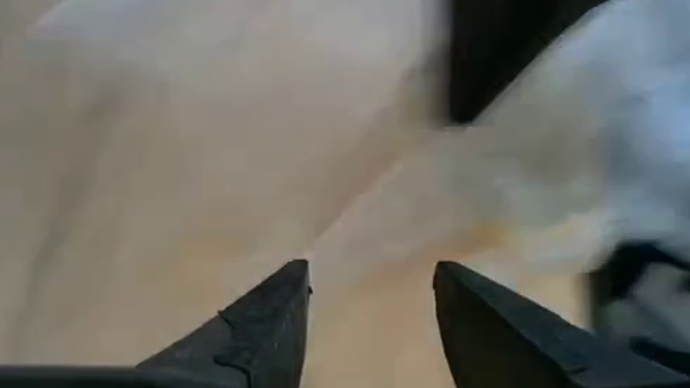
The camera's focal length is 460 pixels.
Compared with the point at column 425, row 308, is the point at column 120, row 345 closer to the camera? (yes/no)
Answer:
Yes
Is it the case that the point at column 385, row 175 lies farther from the camera than the point at column 117, row 364? (yes/no)
Answer:
Yes
How far does the point at column 117, row 364 sit from the point at column 297, row 20?
Answer:
23.5 centimeters
Let me know the depth of the point at column 297, row 20.
Answer:
30.8 centimeters
whats closer to the camera the point at column 146, row 107 or the point at column 80, row 239
Answer:
The point at column 80, row 239
